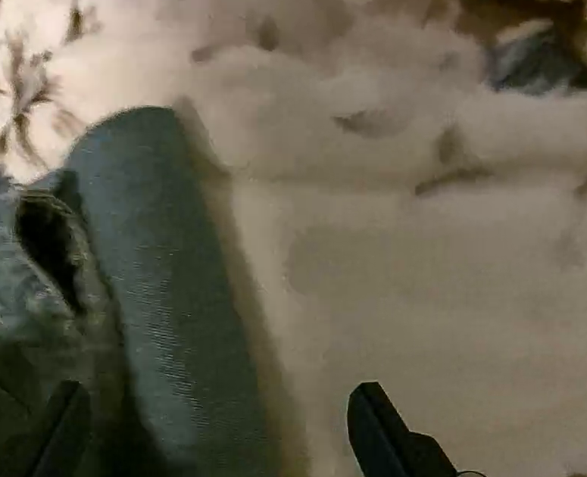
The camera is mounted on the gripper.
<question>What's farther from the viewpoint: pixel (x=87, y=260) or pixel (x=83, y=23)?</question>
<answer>pixel (x=83, y=23)</answer>
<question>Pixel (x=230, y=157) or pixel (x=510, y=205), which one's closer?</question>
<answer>pixel (x=510, y=205)</answer>
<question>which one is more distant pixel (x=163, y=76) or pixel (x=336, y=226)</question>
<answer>pixel (x=163, y=76)</answer>
